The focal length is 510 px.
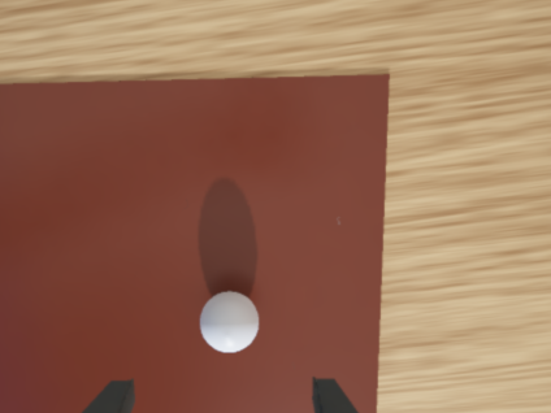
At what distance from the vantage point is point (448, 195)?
0.35 metres

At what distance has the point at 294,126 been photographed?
13.11 inches

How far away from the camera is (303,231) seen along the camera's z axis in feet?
1.16

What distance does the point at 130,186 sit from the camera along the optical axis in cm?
34.3

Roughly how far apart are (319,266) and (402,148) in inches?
3.89

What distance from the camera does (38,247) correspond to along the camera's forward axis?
35.4cm

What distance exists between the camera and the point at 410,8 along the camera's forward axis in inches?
12.45

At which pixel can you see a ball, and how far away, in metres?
(229, 321), 0.329 metres

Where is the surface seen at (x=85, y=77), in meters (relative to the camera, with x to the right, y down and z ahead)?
(-0.125, -0.085, 0.325)

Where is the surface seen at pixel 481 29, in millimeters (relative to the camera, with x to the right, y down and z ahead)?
(129, -111, 320)

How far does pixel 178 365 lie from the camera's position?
0.38 m

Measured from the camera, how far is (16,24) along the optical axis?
315 millimetres
